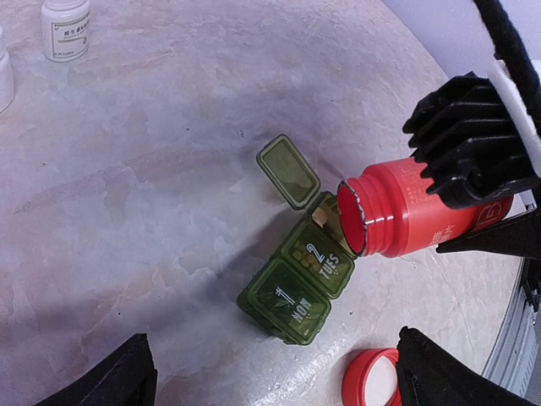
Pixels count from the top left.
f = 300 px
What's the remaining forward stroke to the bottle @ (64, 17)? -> about 3.9 inches
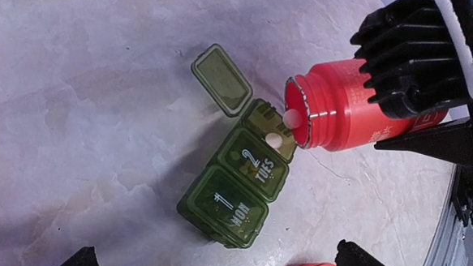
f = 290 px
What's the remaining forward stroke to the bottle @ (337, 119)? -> about 2.4 inches
